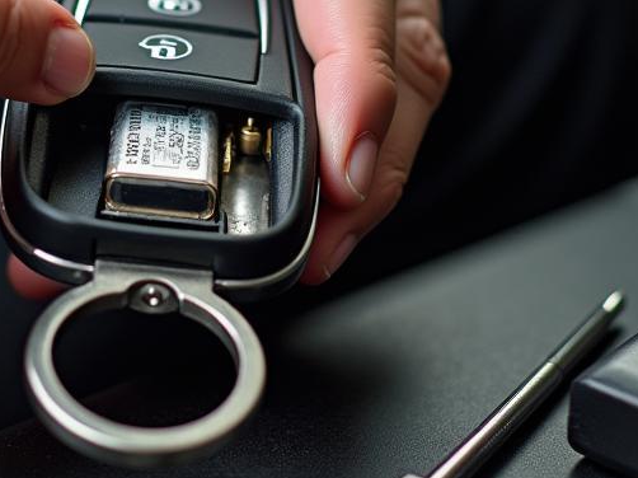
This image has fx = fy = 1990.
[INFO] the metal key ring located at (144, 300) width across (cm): 3.5
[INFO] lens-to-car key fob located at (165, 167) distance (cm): 31.7
